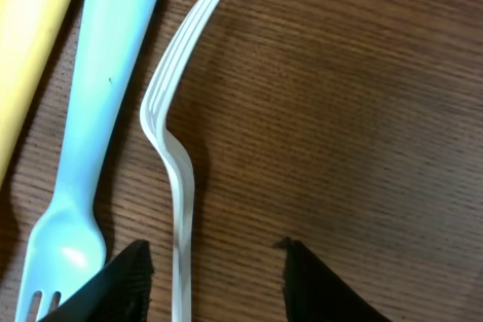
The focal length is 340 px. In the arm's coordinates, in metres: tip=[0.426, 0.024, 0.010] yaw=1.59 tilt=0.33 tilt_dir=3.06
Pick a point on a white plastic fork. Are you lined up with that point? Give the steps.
White plastic fork: at (159, 95)
Where the gripper would land: (215, 226)
Error right in the picture ≈ -0.017 m
Error up in the picture ≈ 0.045 m
Picture right, in the arm's axes = (cos(yaw), sin(yaw)) = (cos(1.59), sin(1.59)) = (-0.019, 1.000)
Picture up, in the arm's axes = (-sin(yaw), cos(yaw)) = (-1.000, -0.019)
Move = error right · picture right + error up · picture up = -0.017 · (-0.019, 1.000) + 0.045 · (-1.000, -0.019) = (-0.045, -0.018) m
Goal = tip + move = (0.426, 0.024) + (-0.045, -0.018) = (0.381, 0.006) m
Distance to move = √((-0.045)² + (-0.018)²) = 0.048 m
Lined up (within 0.02 m)? 0.048 ≥ 0.02, so no
